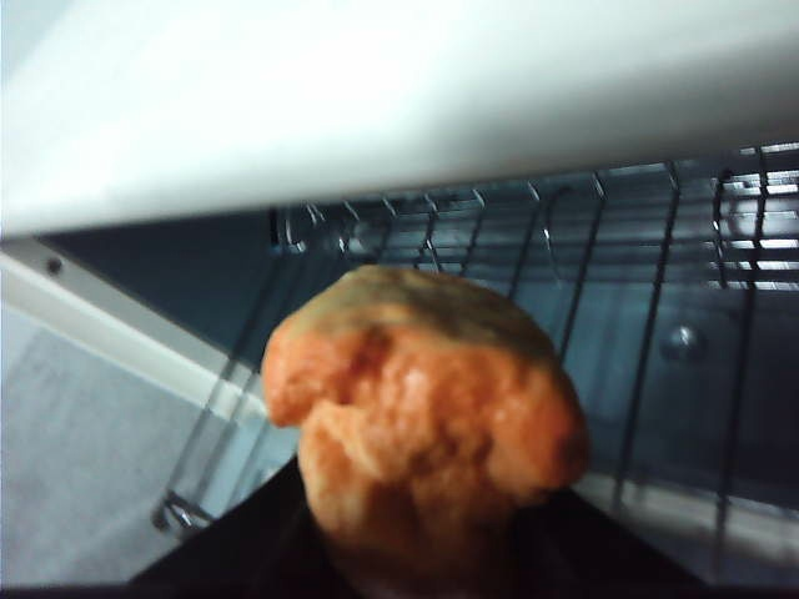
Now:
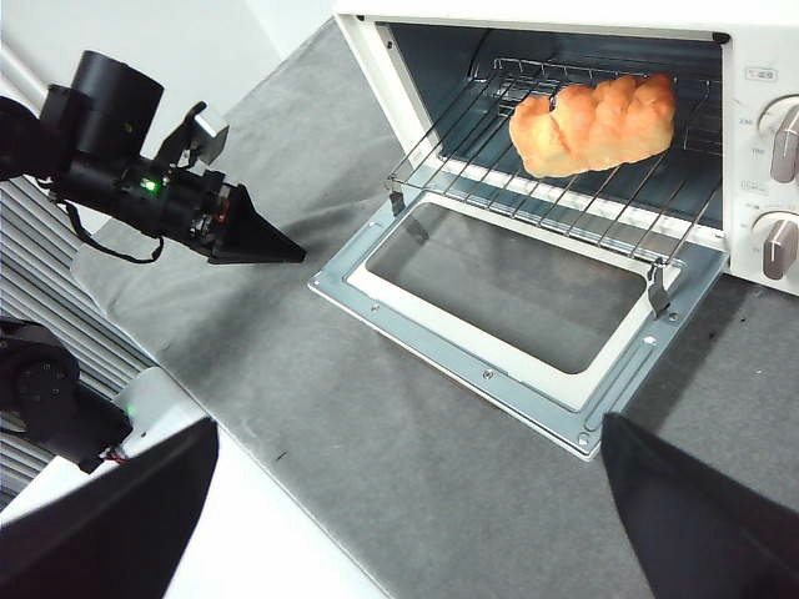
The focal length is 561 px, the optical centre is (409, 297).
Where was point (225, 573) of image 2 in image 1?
out of view
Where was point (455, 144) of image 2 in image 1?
hidden
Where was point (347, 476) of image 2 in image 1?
out of view
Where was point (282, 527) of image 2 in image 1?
out of view
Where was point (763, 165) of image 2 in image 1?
out of view
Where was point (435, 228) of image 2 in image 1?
hidden
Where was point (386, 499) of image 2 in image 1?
out of view
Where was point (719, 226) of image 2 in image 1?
out of view
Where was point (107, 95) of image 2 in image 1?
out of view
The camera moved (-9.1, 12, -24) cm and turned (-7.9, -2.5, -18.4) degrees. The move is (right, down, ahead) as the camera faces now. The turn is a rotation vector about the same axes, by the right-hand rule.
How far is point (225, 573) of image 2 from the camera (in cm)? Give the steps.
In image 1: out of view, so can't triangulate
Estimated depth: about 41.5 cm
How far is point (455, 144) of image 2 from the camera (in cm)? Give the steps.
In image 1: hidden, so can't triangulate
Estimated depth: about 51.5 cm
